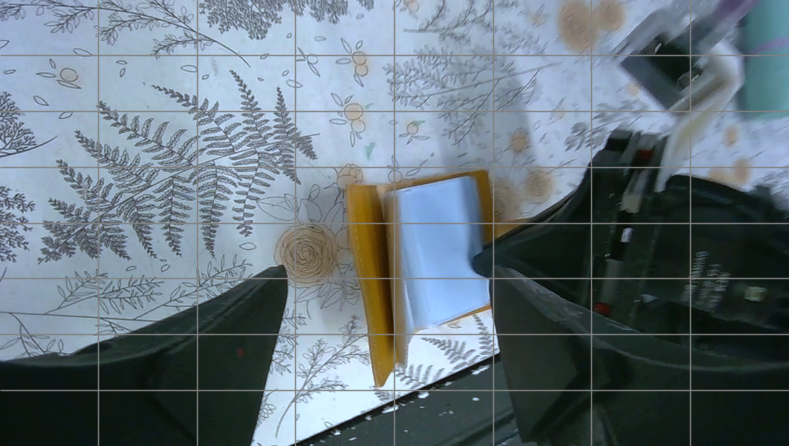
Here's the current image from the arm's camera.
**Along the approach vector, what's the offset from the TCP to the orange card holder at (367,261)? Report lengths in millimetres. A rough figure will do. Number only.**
59

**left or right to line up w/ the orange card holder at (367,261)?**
left

